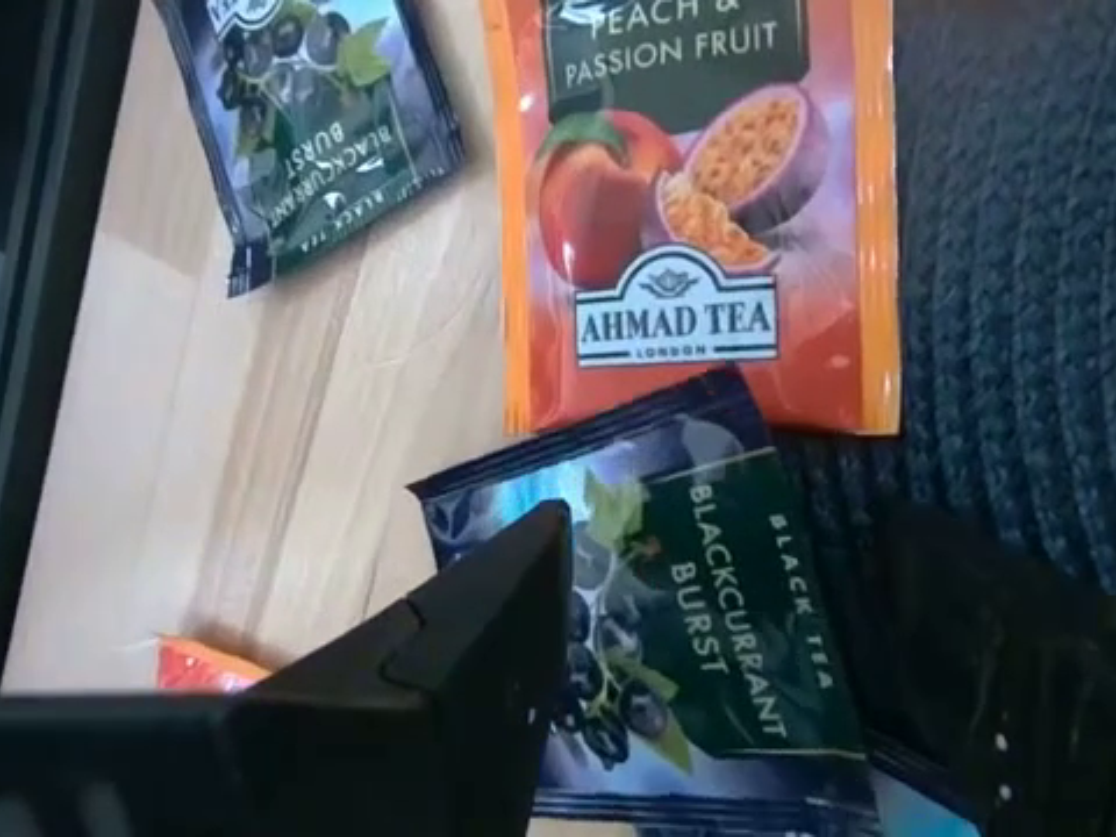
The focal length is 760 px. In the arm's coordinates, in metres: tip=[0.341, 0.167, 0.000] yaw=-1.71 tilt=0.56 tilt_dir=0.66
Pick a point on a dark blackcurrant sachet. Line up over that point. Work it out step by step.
Dark blackcurrant sachet: at (687, 610)
Spot straight below the gripper: (727, 546)
Error right in the image ≈ -0.006 m
Error up in the image ≈ -0.009 m
Image right, in the arm's axes = (cos(yaw), sin(yaw)) = (cos(-1.71), sin(-1.71)) = (-0.139, -0.990)
Image up, in the arm's axes = (-sin(yaw), cos(yaw)) = (0.990, -0.139)
Move = error right · image right + error up · image up = -0.006 · (-0.139, -0.990) + (-0.009) · (0.990, -0.139) = (-0.008, 0.007) m
Target = tip + move = (0.341, 0.167) + (-0.008, 0.007) = (0.333, 0.174) m
Distance to move = √((-0.008)² + 0.007²) = 0.011 m
Lined up already (within 0.02 m)? 0.011 < 0.02, so yes
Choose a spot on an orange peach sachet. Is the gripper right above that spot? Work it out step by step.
Orange peach sachet: at (694, 208)
Spot straight below the gripper: (727, 546)
Error right in the image ≈ -0.005 m
Error up in the image ≈ 0.050 m
Image right, in the arm's axes = (cos(yaw), sin(yaw)) = (cos(-1.71), sin(-1.71)) = (-0.139, -0.990)
Image up, in the arm's axes = (-sin(yaw), cos(yaw)) = (0.990, -0.139)
Move = error right · image right + error up · image up = -0.005 · (-0.139, -0.990) + 0.050 · (0.990, -0.139) = (0.050, -0.002) m
Target = tip + move = (0.341, 0.167) + (0.050, -0.002) = (0.391, 0.165) m
Distance to move = √(0.050² + (-0.002)²) = 0.050 m
Lined up (within 0.02 m)? 0.050 ≥ 0.02, so no
